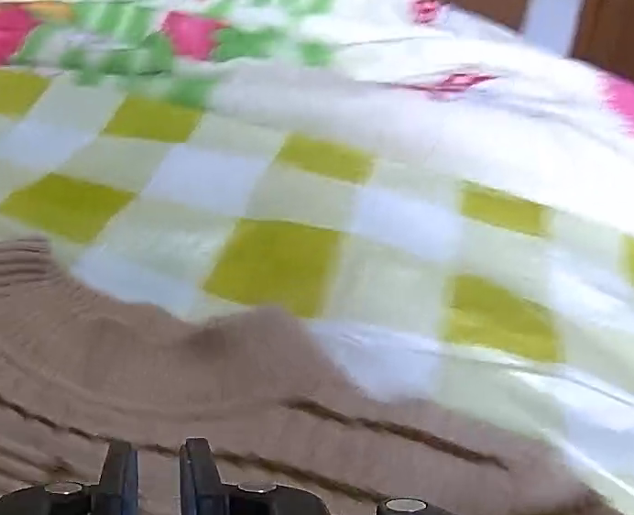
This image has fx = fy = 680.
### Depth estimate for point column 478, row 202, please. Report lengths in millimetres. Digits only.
400

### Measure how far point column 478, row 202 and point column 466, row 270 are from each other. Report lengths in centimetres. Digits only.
7.6

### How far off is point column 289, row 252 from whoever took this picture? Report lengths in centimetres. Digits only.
33.3

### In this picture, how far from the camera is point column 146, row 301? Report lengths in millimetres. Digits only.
292

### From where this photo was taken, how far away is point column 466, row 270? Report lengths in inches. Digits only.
13.3

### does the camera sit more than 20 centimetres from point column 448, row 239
Yes

